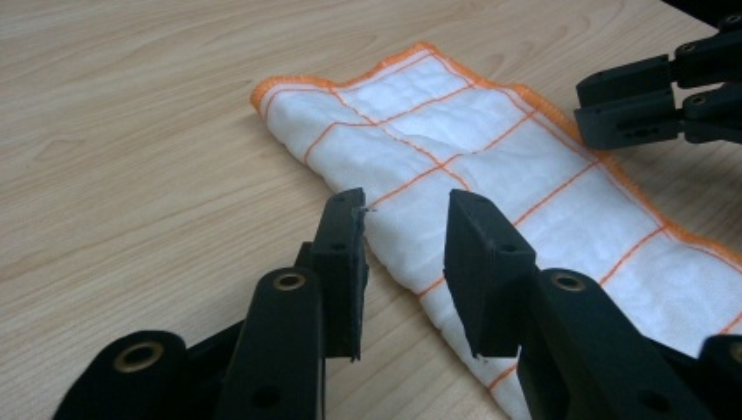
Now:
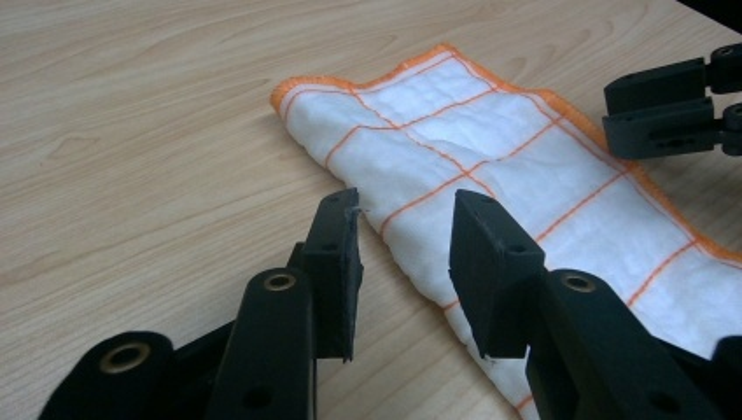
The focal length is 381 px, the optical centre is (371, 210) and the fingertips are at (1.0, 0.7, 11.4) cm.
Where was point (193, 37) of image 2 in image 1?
[176, 40]
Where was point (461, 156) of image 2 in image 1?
[436, 150]
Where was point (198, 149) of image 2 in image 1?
[182, 149]
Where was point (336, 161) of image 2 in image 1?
[315, 157]
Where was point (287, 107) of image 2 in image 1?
[267, 106]
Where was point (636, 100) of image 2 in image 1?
[605, 93]
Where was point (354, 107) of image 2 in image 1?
[332, 105]
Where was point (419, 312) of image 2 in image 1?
[395, 301]
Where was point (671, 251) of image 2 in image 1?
[639, 237]
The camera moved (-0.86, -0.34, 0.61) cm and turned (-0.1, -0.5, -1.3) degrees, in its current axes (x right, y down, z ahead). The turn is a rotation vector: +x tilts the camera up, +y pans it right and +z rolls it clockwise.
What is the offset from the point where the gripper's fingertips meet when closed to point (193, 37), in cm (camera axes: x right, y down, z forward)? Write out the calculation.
Same point in image 1: (176, 40)
Lens distortion: small
With the camera's turn undone = (176, 40) rotated by (0.1, 0.5, 1.3) degrees = (184, 36)
Parallax in x = 184 - 193 = -9 px, too small to triangulate
Estimated depth ≈ 23.8 cm
Right of the camera = (x - centre x) × depth / focal length = (193 - 371) × 23.8 / 381 = -11.1 cm
Down from the camera = (y - centre y) × depth / focal length = (37 - 210) × 23.8 / 381 = -10.8 cm
Offset = (right, down, depth) - fingertips = (-11.1, -10.8, 23.8) - (1.0, 0.7, 11.4) = (-12.1, -11.5, 12.4) cm
Between the fingers? no
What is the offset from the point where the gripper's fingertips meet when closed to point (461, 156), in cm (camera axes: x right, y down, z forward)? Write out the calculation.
Same point in image 1: (436, 150)
Lens distortion: small
With the camera's turn undone = (436, 150) rotated by (0.1, 0.5, 1.3) degrees = (441, 151)
Parallax in x = 441 - 461 = -20 px
Pixels from centre = 441 - 371 = 70 px
Depth = (focal length × move right - pixels from centre × move ahead) / parallax = (381 × (-0.86) - 70 × 0.61) / (-20) = (-327.66 - 42.7) / (-20) = -370.36 / (-20) = 18.5 cm
Right of the camera = (x - centre x) × depth / focal length = (461 - 371) × 18.5 / 381 = 4.4 cm
Down from the camera = (y - centre y) × depth / focal length = (156 - 210) × 18.5 / 381 = -2.6 cm
Offset = (right, down, depth) - fingertips = (4.4, -2.6, 18.5) - (1.0, 0.7, 11.4) = (3.4, -3.3, 7.1) cm
Between the fingers? no
